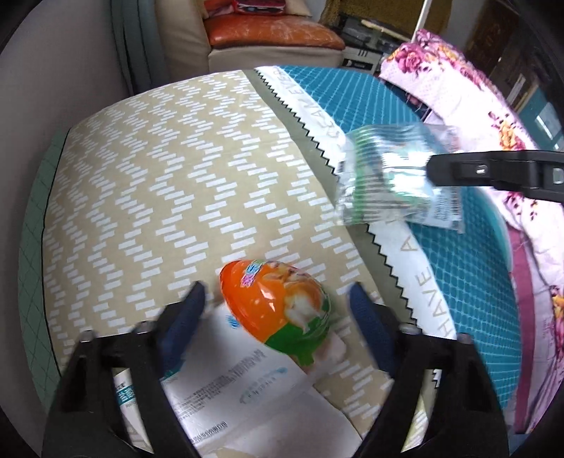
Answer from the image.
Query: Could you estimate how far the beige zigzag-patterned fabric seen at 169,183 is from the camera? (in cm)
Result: 15.9 cm
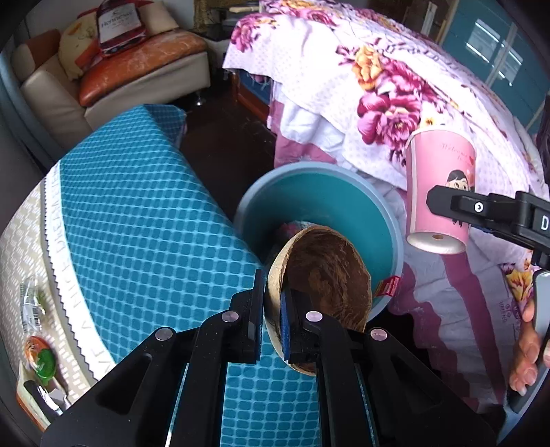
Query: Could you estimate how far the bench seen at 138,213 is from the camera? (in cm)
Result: 19.7 cm
